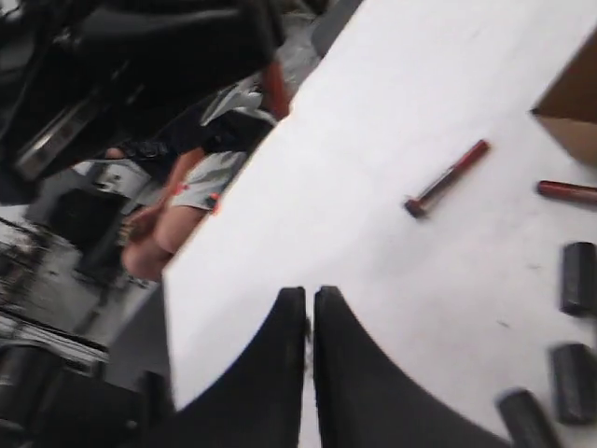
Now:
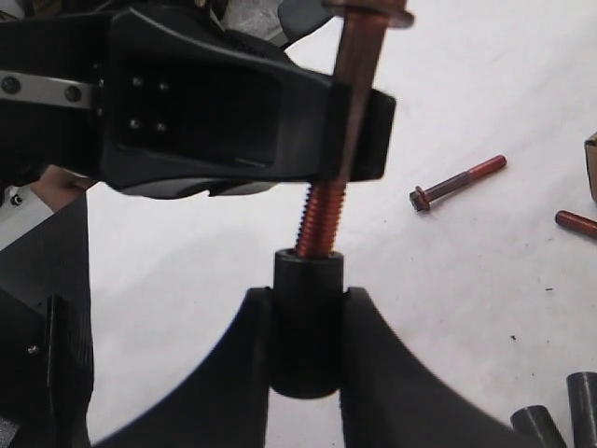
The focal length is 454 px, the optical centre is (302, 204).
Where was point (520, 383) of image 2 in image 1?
[524, 374]
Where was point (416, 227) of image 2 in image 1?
[418, 235]
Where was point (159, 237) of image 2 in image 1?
[222, 302]
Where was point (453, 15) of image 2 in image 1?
[429, 6]
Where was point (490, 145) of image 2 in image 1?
[473, 130]
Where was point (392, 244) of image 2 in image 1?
[399, 258]
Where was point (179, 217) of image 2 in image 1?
[234, 280]
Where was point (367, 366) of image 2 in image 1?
on the gripper
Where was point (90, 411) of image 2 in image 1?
out of view
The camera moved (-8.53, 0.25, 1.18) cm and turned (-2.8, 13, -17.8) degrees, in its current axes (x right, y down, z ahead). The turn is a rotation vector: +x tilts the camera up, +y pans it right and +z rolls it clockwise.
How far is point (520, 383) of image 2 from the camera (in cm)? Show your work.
Match in image 1: (524, 374)
Lens distortion: small
Without the rotation = (524, 374) rotated by (2.8, -13, 17.8) degrees = (354, 379)
Disparity in x = 354 - 520 = -166 px
Pixels from centre = 354 - 302 = 52 px
Depth = (focal length * move right - pixels from centre * move ahead) / disparity = (454 * (-8.53) - 52 * 1.18) / (-166) = (-3872.62 - 61.36) / (-166) = -3933.98 / (-166) = 23.7 cm
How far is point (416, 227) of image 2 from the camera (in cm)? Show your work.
Match in image 1: (418, 235)
Lens distortion: small
Without the rotation = (418, 235) rotated by (2.8, -13, 17.8) degrees = (303, 230)
Disparity in x = 303 - 416 = -113 px
Pixels from centre = 303 - 302 = 1 px
Depth = (focal length * move right - pixels from centre * move ahead) / disparity = (454 * (-8.53) - 1 * 1.18) / (-113) = (-3872.62 - 1.18) / (-113) = -3873.8 / (-113) = 34.3 cm
